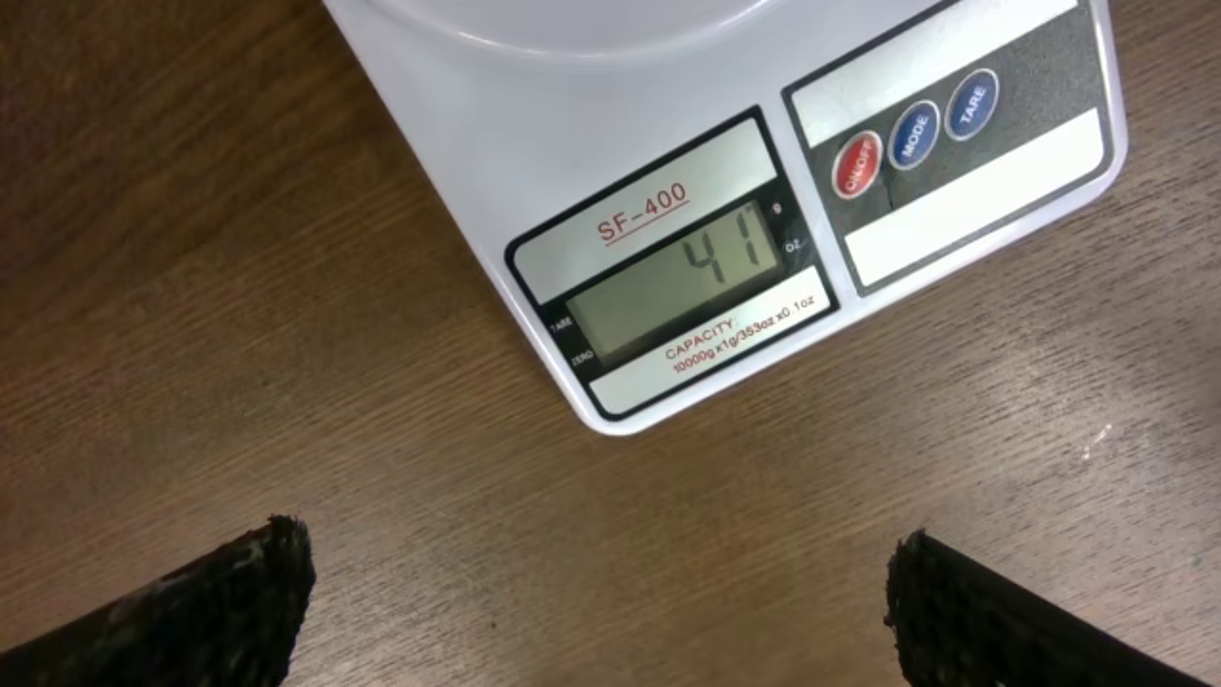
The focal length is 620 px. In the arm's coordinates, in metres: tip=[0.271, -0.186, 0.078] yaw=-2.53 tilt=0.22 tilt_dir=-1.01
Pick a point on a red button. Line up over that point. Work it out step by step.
Red button: at (859, 161)
Spot straight below the gripper: (606, 407)
Offset right in the image ≈ 0.059 m
Offset up in the image ≈ 0.064 m
Image right, in the arm's axes = (cos(yaw), sin(yaw)) = (cos(-2.53), sin(-2.53)) = (-0.819, -0.574)
Image up, in the arm's axes = (-sin(yaw), cos(yaw)) = (0.574, -0.819)
Move = offset right × image right + offset up × image up = 0.059 × (-0.819, -0.574) + 0.064 × (0.574, -0.819) = (-0.012, -0.086) m
Goal = tip + move = (0.271, -0.186) + (-0.012, -0.086) = (0.259, -0.272) m
Length of the move = √((-0.012)² + (-0.086)²) = 0.087 m
Lined up before moving (within 0.02 m)? 0.087 ≥ 0.02, so no
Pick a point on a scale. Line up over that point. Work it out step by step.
Scale: at (722, 168)
Spot straight below the gripper: (606, 407)
Offset right in the image ≈ 0.027 m
Offset up in the image ≈ 0.061 m
Image right, in the arm's axes = (cos(yaw), sin(yaw)) = (cos(-2.53), sin(-2.53)) = (-0.819, -0.574)
Image up, in the arm's axes = (-sin(yaw), cos(yaw)) = (0.574, -0.819)
Move = offset right × image right + offset up × image up = 0.027 × (-0.819, -0.574) + 0.061 × (0.574, -0.819) = (0.013, -0.065) m
Goal = tip + move = (0.271, -0.186) + (0.013, -0.065) = (0.284, -0.251) m
Length of the move = √(0.013² + (-0.065)²) = 0.066 m
Lined up before moving (within 0.02 m)? 0.066 ≥ 0.02, so no
